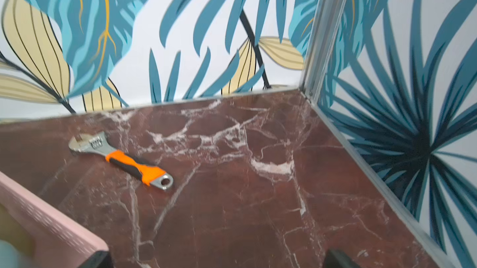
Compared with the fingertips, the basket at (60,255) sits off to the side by 17.8 centimeters to the left.
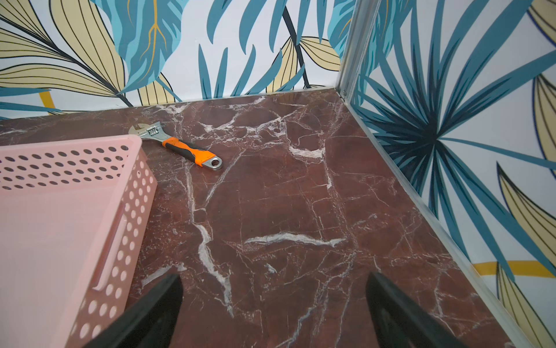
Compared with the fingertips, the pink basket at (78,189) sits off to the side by 29.2 centimeters to the left.
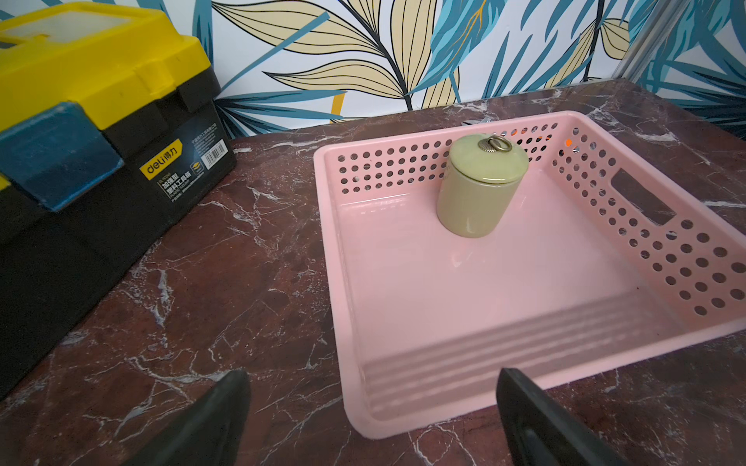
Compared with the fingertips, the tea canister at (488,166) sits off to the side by 11.3 centimeters to the right.
